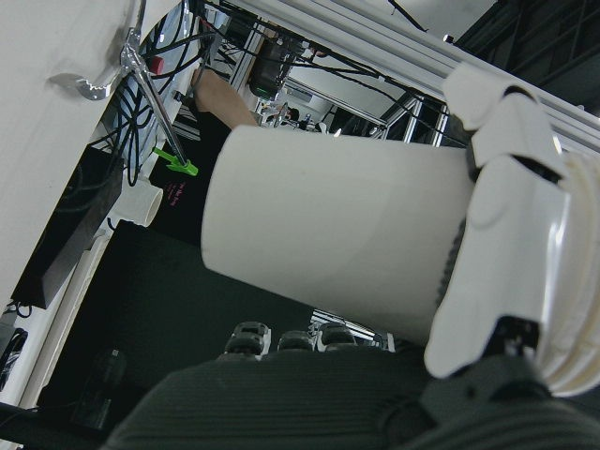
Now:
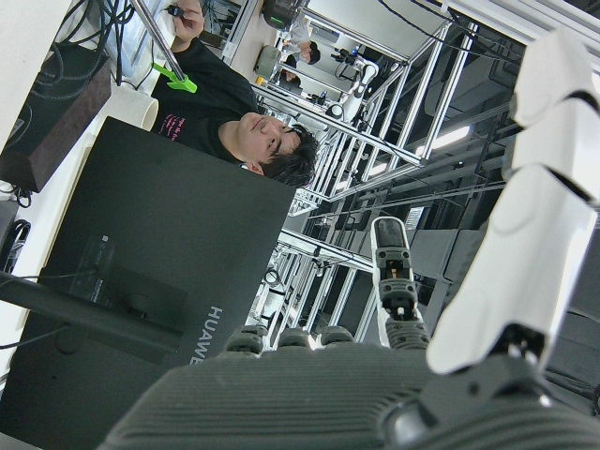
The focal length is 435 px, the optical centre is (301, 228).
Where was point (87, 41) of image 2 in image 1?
[101, 142]
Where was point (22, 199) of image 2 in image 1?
[21, 308]
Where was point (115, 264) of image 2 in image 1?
[126, 381]
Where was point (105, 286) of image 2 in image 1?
[114, 406]
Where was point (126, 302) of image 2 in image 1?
hidden
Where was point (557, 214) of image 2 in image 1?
moved
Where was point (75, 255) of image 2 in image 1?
[81, 372]
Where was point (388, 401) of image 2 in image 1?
on the gripper
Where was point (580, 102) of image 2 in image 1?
moved
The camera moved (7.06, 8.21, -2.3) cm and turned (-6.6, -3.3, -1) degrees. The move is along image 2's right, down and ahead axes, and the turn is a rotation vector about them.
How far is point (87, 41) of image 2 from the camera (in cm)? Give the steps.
Same point in image 1: (101, 142)
Lens distortion: small
Corrected for the turn = (101, 142) rotated by (6.6, 3.3, 1) degrees = (127, 88)
Disparity in y = 88 - 41 = 47 px
Pixels from centre = 88 - 228 = -140 px
Depth = (focal length * move down - pixels from centre * move ahead) / disparity = (435 * 8.21 - (-140) * (-2.3)) / 47 = (3571.35 - 322) / 47 = 3249.35 / 47 = 69.1 cm
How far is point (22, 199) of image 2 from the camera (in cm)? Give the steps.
Same point in image 1: (21, 308)
Lens distortion: small
Corrected for the turn = (21, 308) rotated by (6.6, 3.3, 1) degrees = (58, 251)
Disparity in y = 251 - 199 = 52 px
Pixels from centre = 251 - 228 = 23 px
Depth = (focal length * move down - pixels from centre * move ahead) / disparity = (435 * 8.21 - 23 * (-2.3)) / 52 = (3571.35 - (-52.9)) / 52 = 3624.25 / 52 = 69.7 cm
